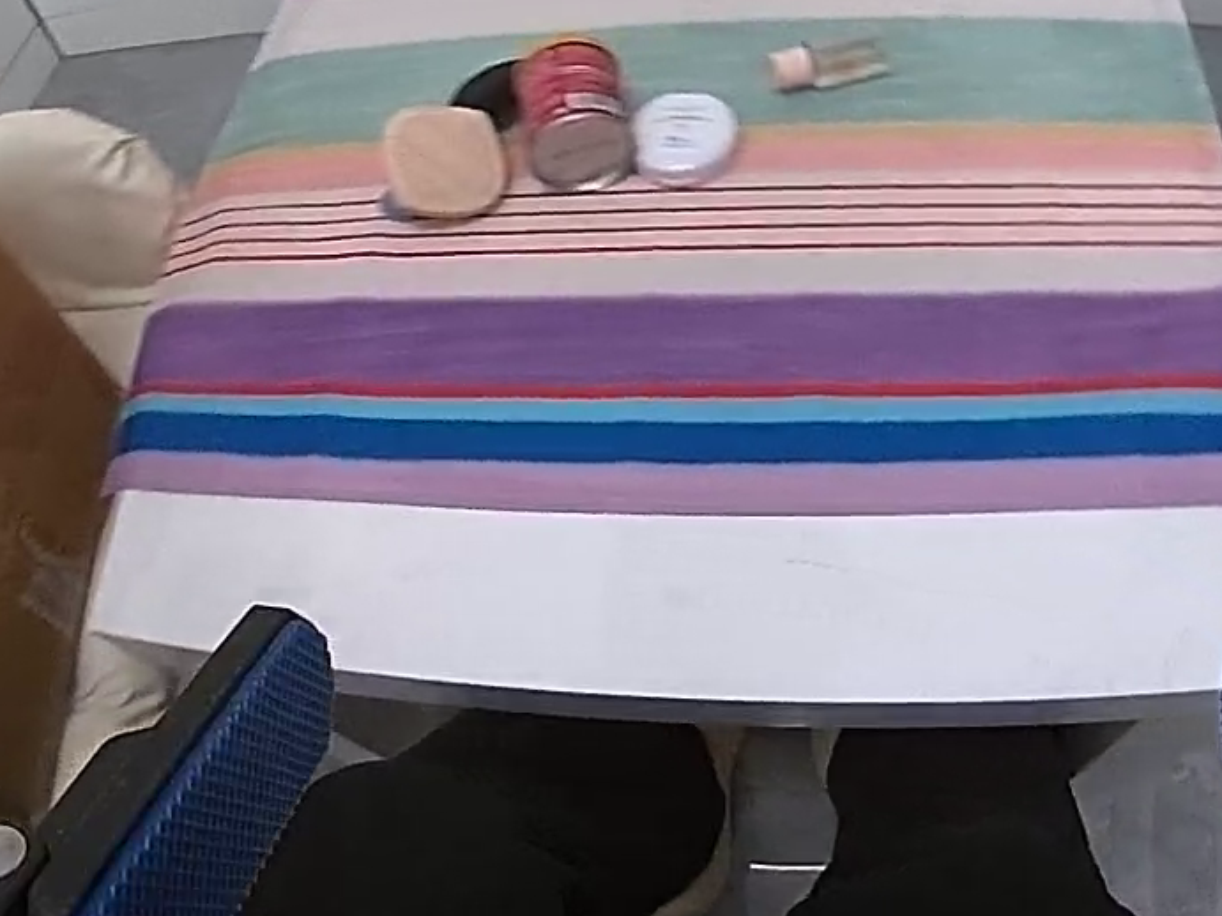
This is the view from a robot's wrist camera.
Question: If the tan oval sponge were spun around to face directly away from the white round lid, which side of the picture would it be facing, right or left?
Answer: left

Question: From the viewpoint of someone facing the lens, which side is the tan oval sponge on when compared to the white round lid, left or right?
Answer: right

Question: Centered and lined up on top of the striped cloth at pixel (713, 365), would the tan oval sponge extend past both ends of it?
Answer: no

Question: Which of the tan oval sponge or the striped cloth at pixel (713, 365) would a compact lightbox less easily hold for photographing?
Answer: the striped cloth

